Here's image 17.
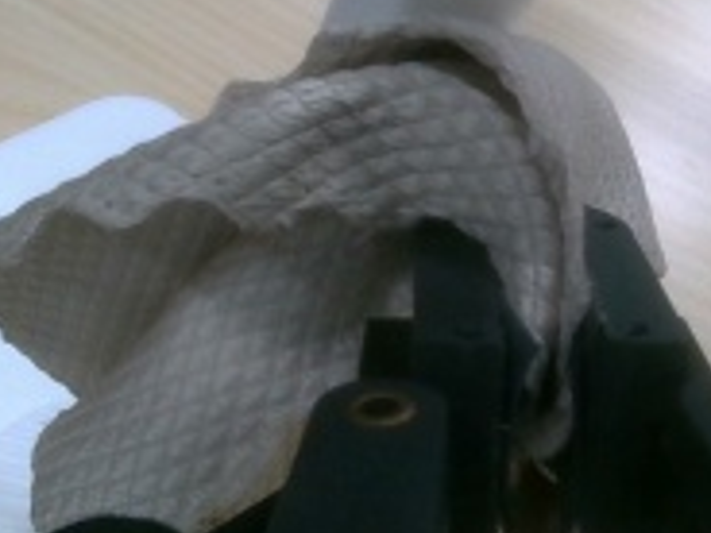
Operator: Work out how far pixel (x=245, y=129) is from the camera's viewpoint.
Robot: 9.2 cm
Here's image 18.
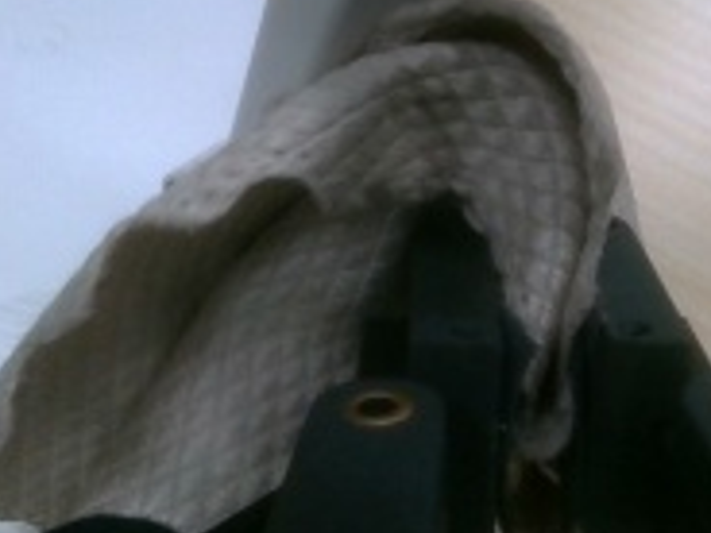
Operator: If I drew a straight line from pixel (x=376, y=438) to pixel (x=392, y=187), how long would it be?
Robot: 3.2 cm
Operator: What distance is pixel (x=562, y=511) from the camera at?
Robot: 8.3 cm
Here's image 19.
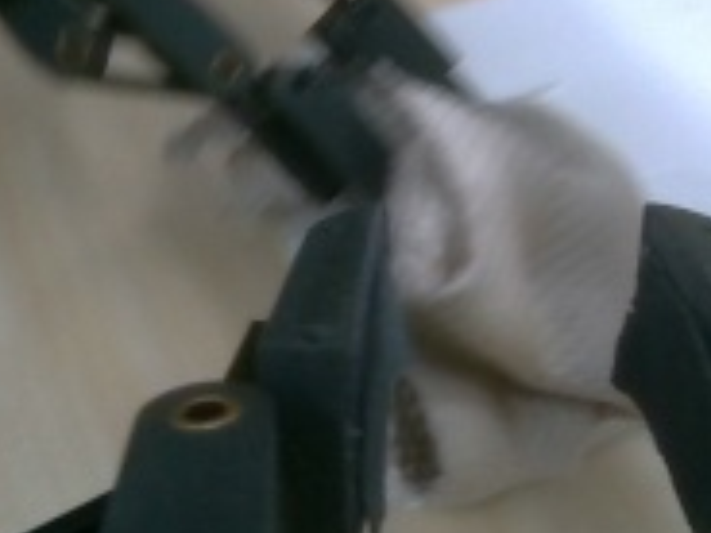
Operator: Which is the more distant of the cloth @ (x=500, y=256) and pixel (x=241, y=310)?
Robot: pixel (x=241, y=310)
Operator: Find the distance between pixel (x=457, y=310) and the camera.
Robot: 12.6 cm
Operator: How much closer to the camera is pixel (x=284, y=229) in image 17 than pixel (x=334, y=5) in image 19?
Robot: 4.7 cm
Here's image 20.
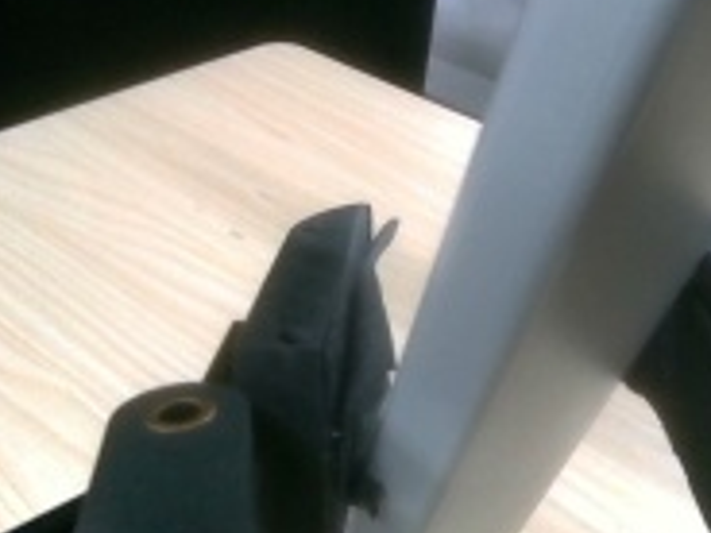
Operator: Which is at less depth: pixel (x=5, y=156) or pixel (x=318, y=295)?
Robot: pixel (x=318, y=295)
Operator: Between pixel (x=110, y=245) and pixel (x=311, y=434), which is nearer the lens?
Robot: pixel (x=311, y=434)
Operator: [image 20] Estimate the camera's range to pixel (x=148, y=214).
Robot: 47.5 cm
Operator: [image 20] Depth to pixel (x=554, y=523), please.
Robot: 31.8 cm
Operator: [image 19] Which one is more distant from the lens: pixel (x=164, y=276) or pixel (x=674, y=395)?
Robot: pixel (x=164, y=276)
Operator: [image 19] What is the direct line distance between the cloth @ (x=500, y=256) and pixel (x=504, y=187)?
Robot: 1.1 cm
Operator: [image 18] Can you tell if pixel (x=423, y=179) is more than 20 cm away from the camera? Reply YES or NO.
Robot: NO
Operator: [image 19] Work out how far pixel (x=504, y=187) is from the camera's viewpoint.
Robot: 12.2 cm
